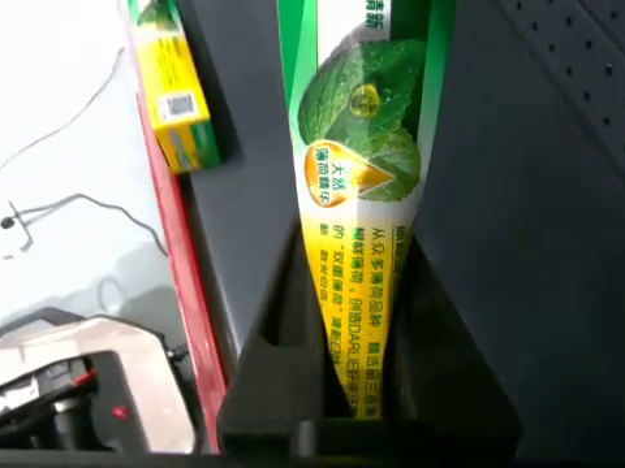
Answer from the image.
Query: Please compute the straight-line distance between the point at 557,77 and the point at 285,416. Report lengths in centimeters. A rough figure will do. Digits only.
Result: 35
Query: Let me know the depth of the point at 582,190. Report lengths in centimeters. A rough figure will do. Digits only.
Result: 29
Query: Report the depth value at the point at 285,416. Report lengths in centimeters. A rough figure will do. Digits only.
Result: 7
